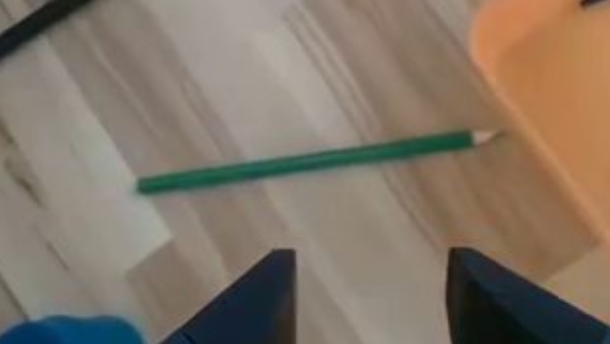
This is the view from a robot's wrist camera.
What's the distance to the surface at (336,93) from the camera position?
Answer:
30.1cm.
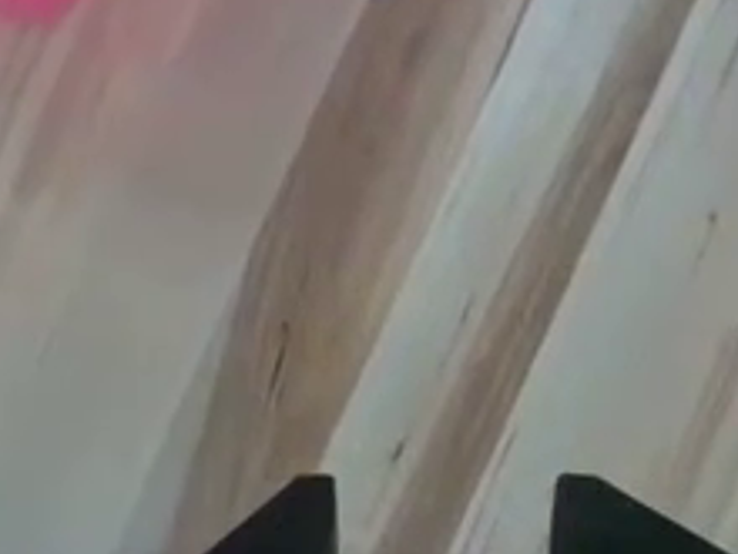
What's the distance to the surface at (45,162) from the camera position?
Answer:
31.9cm.
